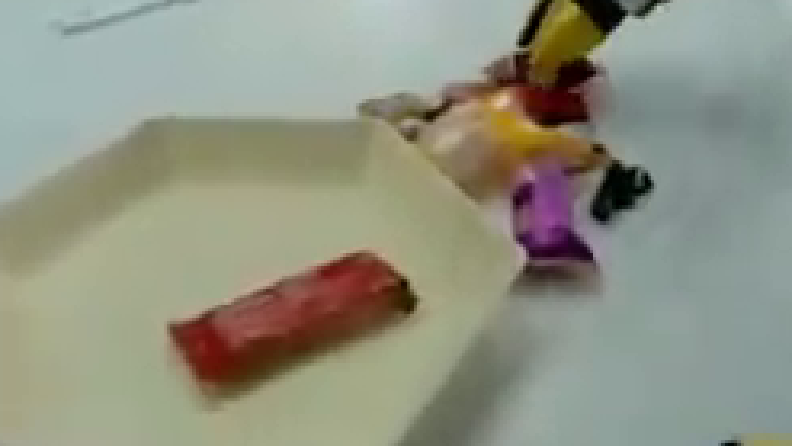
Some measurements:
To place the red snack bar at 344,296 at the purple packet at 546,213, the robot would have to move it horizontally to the right in the image.
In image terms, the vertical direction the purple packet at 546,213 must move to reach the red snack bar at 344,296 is down.
